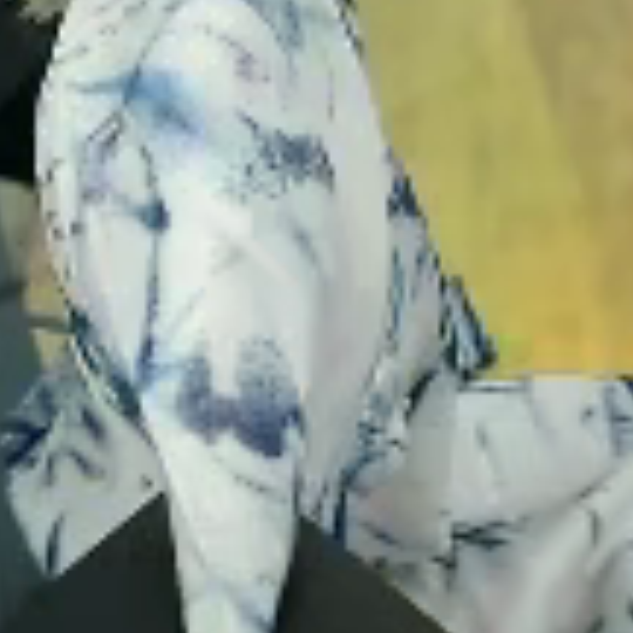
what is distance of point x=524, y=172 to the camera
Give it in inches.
Point x=524, y=172 sits about 23.0 in away.
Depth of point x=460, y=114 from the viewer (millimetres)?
About 614 mm from the camera.
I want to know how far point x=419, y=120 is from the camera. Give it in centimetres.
Its depth is about 61.6 cm.
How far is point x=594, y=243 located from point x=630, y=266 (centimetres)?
I get 1.9 cm.
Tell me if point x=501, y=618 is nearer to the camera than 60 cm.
yes
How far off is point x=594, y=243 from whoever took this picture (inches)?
About 21.7 in.
